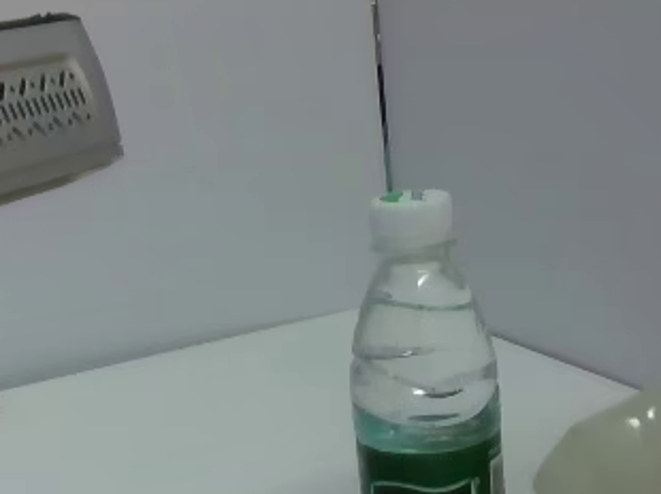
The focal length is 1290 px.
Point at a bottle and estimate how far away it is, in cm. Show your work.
Position in the image: (429, 446)
Opposite edges: (352, 418), (499, 404)
Apparent size = sqrt((499 - 352)**2 + (418 - 404)**2) = 148 px
Real size ~ 5.9 cm
Depth = focal length * real size / apparent size = 1290 * 5.9 / 148 = 51.4 cm
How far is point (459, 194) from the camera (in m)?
0.911
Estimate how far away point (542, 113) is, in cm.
79.9
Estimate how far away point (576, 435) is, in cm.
57.0
